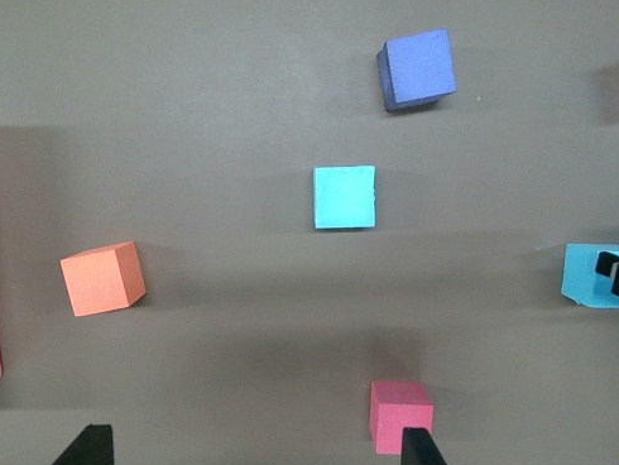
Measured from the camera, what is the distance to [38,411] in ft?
1.891

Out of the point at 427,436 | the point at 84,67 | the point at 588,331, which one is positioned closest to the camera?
the point at 427,436

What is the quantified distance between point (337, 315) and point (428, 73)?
275mm

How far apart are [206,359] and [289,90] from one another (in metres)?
0.322

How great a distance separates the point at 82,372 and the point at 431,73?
51.2 centimetres

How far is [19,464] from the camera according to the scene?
0.585 metres

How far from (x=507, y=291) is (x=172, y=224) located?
1.278ft

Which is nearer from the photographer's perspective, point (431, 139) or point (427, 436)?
point (427, 436)

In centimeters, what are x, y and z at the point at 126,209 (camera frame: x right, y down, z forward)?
(-20.7, -2.6, 54.9)

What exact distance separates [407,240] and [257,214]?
0.172m

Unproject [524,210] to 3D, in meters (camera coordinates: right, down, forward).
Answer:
(0.239, -0.024, 0.554)

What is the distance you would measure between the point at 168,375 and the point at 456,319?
0.346m

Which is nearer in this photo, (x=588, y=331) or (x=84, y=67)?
(x=84, y=67)

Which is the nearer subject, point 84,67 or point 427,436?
point 427,436

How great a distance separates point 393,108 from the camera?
524mm

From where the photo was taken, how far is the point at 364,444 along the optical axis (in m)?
0.585

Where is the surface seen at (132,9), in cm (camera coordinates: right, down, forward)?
(-19.0, -23.8, 52.3)

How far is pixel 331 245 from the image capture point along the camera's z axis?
0.556 m

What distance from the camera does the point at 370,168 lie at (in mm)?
488

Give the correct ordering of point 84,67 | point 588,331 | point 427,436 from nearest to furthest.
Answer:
point 427,436
point 84,67
point 588,331

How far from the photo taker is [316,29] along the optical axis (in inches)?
20.82

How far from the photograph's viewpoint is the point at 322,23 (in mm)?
528

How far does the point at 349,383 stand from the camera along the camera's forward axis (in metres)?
0.576
